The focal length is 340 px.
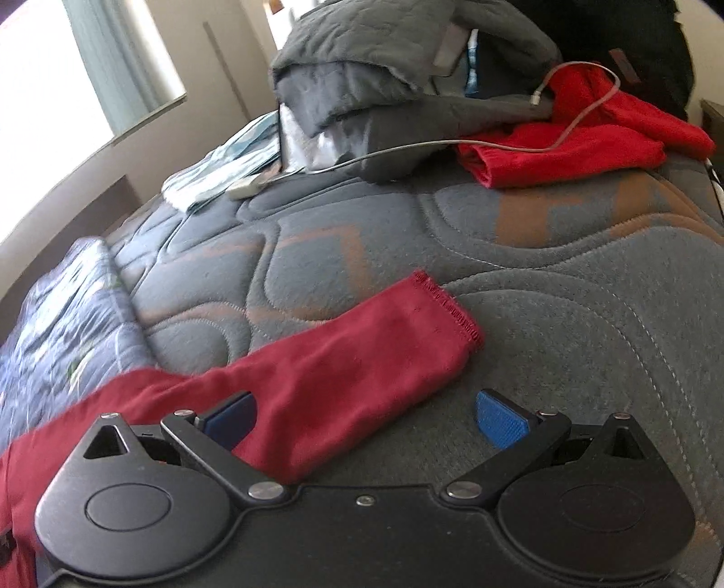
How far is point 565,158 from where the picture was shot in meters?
0.24

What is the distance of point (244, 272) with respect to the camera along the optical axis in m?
0.34

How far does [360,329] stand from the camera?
8.04 inches

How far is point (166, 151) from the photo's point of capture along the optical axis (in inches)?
52.92

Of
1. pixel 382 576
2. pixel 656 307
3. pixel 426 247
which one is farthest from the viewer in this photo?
pixel 426 247

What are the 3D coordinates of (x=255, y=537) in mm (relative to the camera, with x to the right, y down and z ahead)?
(-17, 36, 43)

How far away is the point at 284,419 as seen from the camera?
0.17 m

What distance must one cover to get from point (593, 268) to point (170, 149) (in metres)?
1.82

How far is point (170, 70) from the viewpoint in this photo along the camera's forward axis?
1.22m

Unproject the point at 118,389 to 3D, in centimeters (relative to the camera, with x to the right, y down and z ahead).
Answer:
(-17.7, 5.6, 18.9)

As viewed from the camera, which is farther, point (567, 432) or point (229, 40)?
point (229, 40)

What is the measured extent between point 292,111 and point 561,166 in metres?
0.35

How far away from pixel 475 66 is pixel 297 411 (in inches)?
20.13

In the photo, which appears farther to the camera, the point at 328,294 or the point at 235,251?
the point at 235,251

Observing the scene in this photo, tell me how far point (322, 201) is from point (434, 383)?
0.30 metres

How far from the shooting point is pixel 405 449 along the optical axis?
146 millimetres

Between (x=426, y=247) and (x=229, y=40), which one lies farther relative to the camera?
(x=229, y=40)

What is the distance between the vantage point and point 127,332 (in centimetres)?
25.7

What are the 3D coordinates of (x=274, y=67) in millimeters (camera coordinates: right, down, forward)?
(-126, -335, 363)

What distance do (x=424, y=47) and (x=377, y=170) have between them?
0.15 metres

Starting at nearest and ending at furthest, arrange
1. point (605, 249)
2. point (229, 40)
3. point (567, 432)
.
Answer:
point (567, 432)
point (605, 249)
point (229, 40)

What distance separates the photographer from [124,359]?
218 millimetres

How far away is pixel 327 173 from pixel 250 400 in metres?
0.41
